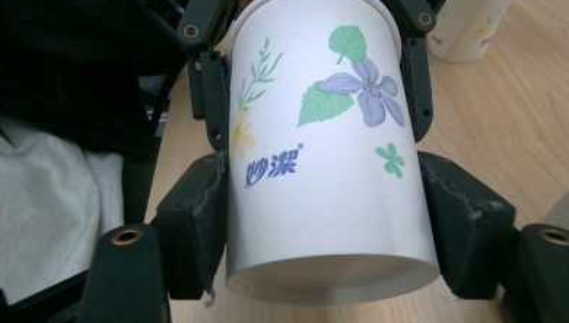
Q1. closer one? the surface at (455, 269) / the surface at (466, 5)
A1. The surface at (455, 269).

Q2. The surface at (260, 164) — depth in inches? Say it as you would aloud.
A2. Three inches.

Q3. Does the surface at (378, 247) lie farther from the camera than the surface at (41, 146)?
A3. No.

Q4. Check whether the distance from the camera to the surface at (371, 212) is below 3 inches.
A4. Yes.

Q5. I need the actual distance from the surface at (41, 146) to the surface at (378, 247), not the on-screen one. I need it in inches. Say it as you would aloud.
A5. Fourteen inches.

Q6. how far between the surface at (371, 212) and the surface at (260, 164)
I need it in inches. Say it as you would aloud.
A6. One inch.

